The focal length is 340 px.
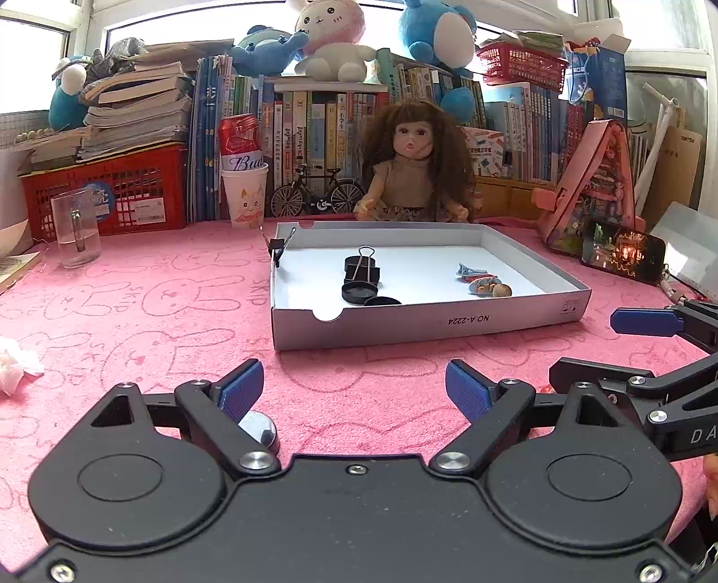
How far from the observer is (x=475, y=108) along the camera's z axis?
0.620 m

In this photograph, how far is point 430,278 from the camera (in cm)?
36.4

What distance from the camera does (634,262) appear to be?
40.9cm

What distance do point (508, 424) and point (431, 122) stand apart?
19.54 inches

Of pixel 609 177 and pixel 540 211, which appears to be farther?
pixel 540 211

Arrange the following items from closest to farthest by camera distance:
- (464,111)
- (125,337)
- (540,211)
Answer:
(125,337) < (464,111) < (540,211)

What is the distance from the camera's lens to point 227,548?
36mm

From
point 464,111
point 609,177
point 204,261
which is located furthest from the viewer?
point 464,111

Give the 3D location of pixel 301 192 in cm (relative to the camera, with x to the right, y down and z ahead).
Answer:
(-9.7, -15.9, 56.9)

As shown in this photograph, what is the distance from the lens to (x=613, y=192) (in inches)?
17.05

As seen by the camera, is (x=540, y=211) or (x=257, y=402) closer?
(x=257, y=402)

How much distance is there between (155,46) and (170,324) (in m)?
0.540

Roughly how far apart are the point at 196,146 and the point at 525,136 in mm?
656

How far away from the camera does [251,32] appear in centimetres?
52.7

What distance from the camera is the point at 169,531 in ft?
0.116

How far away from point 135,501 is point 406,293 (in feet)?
0.988

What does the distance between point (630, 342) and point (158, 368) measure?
0.421m

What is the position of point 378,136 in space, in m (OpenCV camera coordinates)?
(0.034, -0.236, 0.504)

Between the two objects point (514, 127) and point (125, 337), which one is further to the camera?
point (514, 127)

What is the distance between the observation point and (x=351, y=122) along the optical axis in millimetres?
568

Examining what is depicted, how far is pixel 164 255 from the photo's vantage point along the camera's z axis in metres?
0.396

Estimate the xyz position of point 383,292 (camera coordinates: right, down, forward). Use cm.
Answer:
(2.5, 0.9, 32.6)

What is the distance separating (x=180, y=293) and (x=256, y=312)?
9.3cm
